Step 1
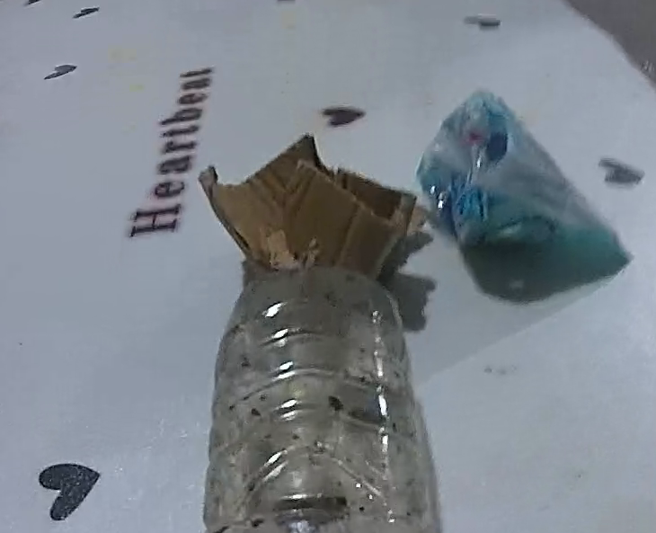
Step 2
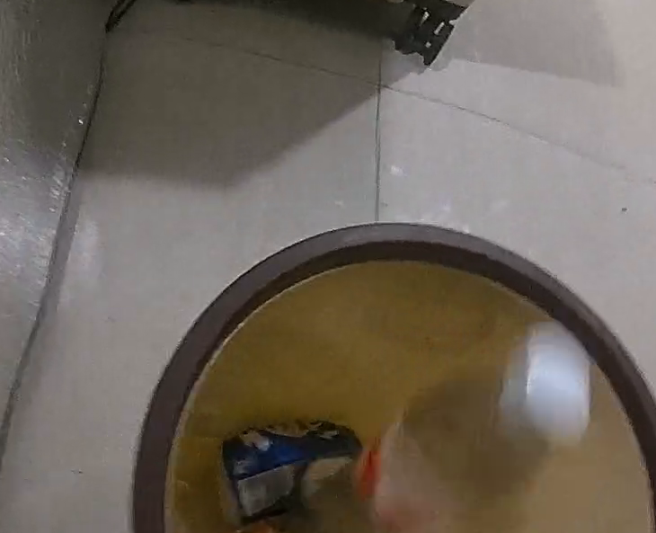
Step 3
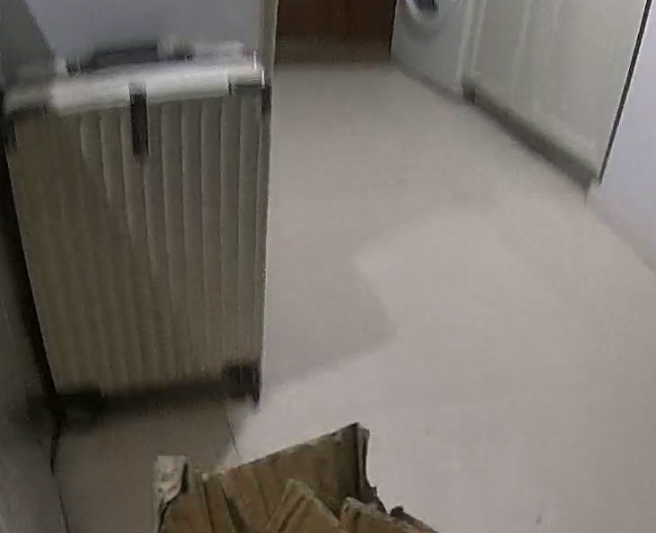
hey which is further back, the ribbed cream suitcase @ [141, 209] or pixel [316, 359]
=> pixel [316, 359]
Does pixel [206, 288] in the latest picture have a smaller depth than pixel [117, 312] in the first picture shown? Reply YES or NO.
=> NO
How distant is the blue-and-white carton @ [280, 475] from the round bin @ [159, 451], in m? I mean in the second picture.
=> 0.221
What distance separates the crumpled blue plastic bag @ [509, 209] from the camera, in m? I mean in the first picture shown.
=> 0.278
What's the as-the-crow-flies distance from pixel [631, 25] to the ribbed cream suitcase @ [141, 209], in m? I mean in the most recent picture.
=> 1.470
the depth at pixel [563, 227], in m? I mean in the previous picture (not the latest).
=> 0.710
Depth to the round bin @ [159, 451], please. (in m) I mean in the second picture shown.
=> 0.220
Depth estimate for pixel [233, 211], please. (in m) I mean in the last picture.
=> 0.923
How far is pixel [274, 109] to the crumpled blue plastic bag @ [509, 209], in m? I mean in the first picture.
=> 0.219
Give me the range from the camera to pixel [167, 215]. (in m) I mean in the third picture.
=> 0.893
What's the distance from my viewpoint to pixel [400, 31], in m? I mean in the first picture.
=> 0.556
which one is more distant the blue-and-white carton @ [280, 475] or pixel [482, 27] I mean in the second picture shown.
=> pixel [482, 27]
